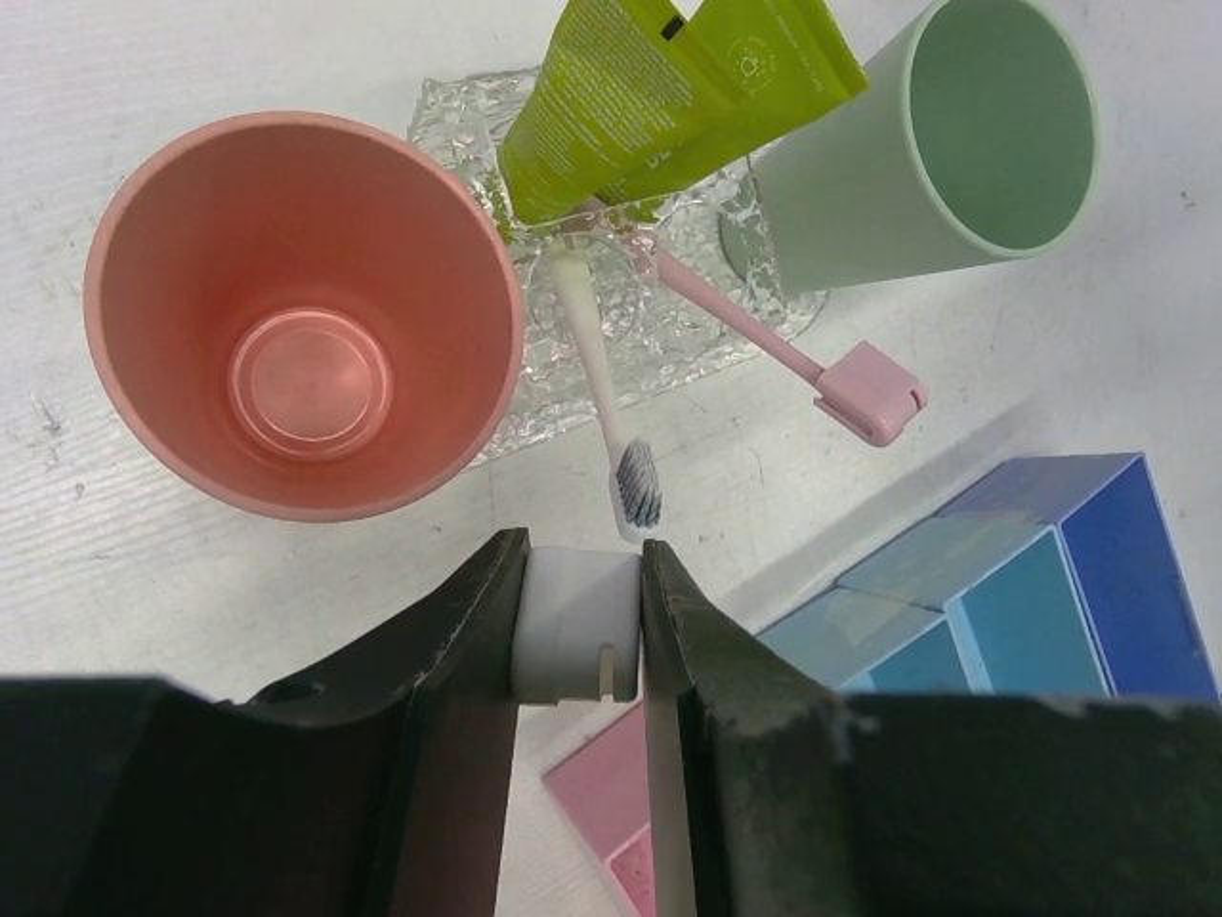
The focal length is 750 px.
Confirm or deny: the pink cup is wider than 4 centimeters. yep
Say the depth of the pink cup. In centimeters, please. 26.4 centimeters
